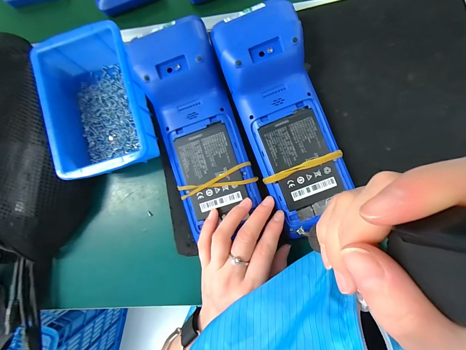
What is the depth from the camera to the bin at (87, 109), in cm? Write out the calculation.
Edge pixels: (72, 30), (109, 172)
Real size across the view ~ 16.8 cm
Size in pixels = sqrt((109 - 72)**2 + (172 - 30)**2) = 147 px
Focal length ~ 230 px
Depth = focal length * real size / size in pixels = 230 * 16.8 / 147 = 26.3 cm
